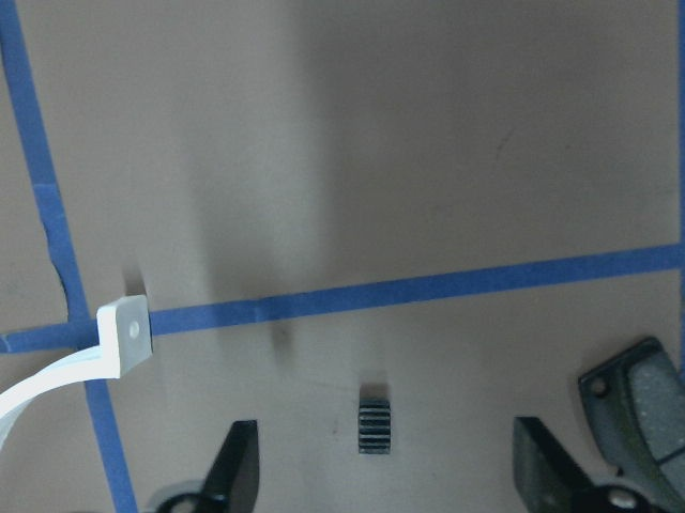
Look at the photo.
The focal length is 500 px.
Where along the depth axis is pixel 140,226, counting from the camera? Roughly is fine. Spell it out.
Eight inches
From the camera, how far is pixel 50,212? Roughly is fine. Spell it out.
Eight inches
What's the range from the camera to pixel 161,419? Roughly is fine. Spell it out.
Eight inches
What's the range from the camera to pixel 467,302? Roughly is fine. Spell it out.
Eight inches
How far apart are pixel 300,98 and pixel 207,311 in real space, point to point? Roughly is fine. Spell it out.
Four inches
What's the range from the camera to pixel 300,98? Roughly is fine. Spell it out.
Seven inches
How far does pixel 207,311 lie from the point of view of this shot? Roughly is fine. Spell it out.
Eight inches
Looking at this photo, what's the depth of pixel 541,55? Roughly is fine. Spell it out.
Seven inches
